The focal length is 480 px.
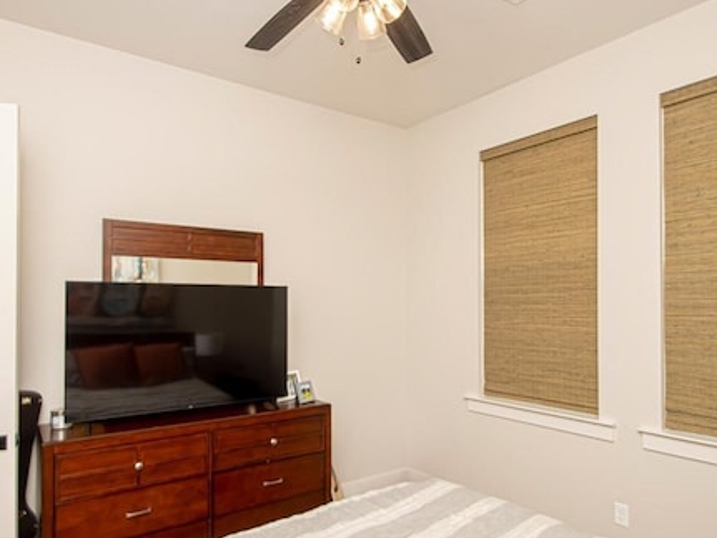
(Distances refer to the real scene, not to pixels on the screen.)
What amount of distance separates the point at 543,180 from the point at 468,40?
3.12ft

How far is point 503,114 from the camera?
131 inches

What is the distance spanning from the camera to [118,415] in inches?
93.7

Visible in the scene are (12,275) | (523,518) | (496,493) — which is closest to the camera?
(523,518)

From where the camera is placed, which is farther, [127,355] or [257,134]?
[257,134]

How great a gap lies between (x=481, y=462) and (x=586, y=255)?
1542 mm

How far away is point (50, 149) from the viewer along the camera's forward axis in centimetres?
258

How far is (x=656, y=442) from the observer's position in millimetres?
2422

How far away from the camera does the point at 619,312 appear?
2630mm

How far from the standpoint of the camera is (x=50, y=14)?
2444 millimetres

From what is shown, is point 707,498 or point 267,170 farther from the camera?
point 267,170

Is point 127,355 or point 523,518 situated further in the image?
point 127,355

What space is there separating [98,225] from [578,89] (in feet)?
9.34

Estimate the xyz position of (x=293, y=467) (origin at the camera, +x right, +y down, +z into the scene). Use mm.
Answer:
(-393, 1197, 2829)

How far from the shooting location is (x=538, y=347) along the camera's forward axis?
3025mm

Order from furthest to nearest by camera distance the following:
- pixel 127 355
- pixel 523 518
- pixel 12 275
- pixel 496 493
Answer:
1. pixel 496 493
2. pixel 127 355
3. pixel 12 275
4. pixel 523 518

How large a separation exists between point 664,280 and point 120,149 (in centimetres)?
302

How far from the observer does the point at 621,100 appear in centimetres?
270

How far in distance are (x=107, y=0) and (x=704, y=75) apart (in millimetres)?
2852

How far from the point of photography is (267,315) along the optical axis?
2.99m

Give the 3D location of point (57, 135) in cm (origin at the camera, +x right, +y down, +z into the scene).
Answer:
(-162, -71, 261)

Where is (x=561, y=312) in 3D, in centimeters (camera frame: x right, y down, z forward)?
(121, 27, 292)

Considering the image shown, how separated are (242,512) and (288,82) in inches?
104
